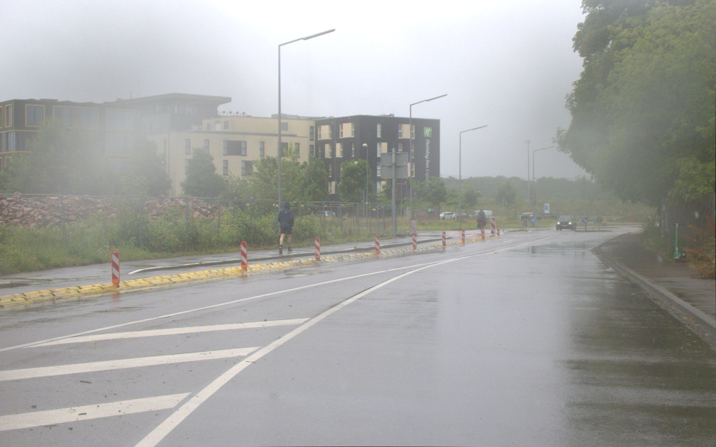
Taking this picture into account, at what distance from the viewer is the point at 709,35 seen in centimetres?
3700

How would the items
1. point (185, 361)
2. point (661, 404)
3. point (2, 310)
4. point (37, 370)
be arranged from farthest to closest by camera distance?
point (2, 310) → point (185, 361) → point (37, 370) → point (661, 404)

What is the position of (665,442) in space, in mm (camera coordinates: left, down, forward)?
(-2100, 1507, 8655)

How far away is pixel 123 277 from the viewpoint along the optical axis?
24.4 m

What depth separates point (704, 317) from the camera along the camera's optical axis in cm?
1836

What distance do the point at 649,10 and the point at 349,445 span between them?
42388 millimetres

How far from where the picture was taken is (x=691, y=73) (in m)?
37.1

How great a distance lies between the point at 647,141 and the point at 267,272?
13.3 meters

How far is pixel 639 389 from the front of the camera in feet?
36.2

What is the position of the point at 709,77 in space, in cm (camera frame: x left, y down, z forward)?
(-1047, -416, 3781)

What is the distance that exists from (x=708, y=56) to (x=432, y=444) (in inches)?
1237

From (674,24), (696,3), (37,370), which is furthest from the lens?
(696,3)

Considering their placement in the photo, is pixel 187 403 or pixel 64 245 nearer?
pixel 187 403

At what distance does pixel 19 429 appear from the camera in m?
8.59

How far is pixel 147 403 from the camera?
9.93m

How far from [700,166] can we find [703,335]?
21208 millimetres

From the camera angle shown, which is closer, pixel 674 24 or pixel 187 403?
pixel 187 403

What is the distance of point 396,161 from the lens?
7386cm

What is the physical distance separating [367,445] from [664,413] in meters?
2.90

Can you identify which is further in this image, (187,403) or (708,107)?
(708,107)

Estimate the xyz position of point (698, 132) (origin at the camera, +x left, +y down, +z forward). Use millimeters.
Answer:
(-10351, -2586, 38537)

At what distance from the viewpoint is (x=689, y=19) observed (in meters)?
42.0

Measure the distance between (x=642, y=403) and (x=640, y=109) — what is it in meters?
36.7
